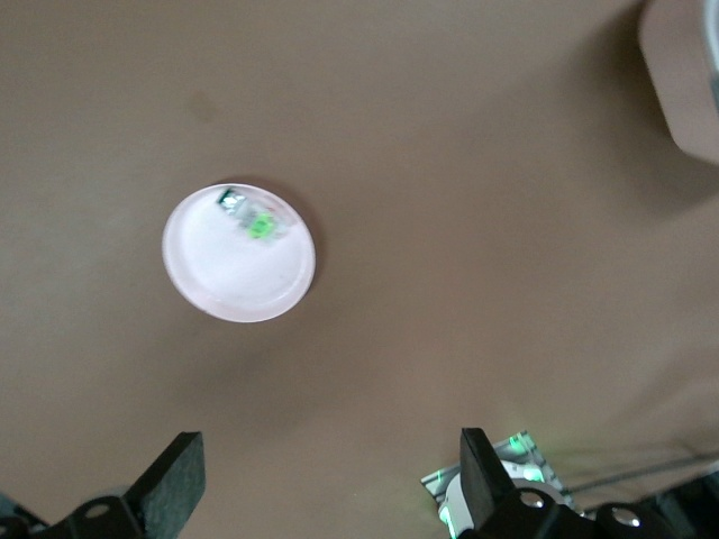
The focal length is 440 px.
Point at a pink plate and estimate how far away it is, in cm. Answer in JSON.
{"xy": [219, 286], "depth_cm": 57.3}
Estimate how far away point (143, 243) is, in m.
0.55
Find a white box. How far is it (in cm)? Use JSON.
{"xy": [685, 80], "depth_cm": 41.6}
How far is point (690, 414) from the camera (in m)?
0.68
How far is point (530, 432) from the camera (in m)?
0.69
